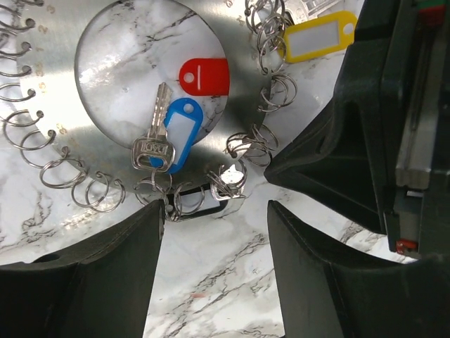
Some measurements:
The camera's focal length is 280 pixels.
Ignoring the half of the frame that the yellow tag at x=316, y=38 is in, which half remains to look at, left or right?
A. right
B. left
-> B.
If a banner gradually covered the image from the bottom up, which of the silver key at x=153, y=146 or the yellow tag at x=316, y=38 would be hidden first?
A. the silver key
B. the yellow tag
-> A.
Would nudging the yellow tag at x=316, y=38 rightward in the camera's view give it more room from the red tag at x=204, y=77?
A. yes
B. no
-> A.
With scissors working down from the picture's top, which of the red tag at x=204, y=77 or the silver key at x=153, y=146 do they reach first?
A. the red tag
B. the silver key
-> A.
